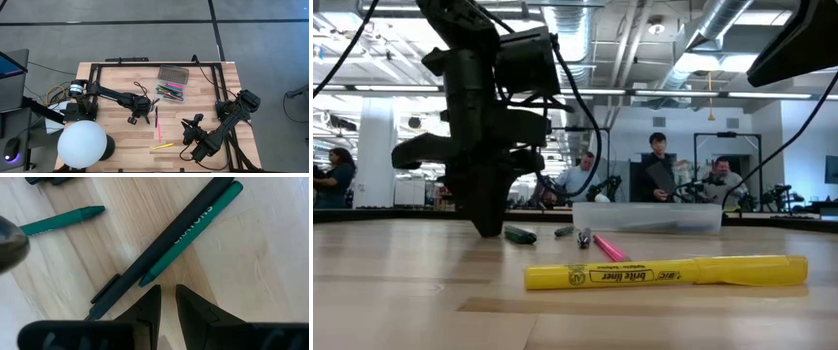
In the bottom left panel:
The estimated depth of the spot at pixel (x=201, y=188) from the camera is 4 inches.
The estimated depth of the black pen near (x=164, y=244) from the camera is 4 inches.
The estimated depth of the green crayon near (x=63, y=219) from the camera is 4 inches.
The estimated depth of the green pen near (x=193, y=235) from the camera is 4 inches.
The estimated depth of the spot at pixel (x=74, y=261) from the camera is 4 inches.
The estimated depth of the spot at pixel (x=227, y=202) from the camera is 4 inches.
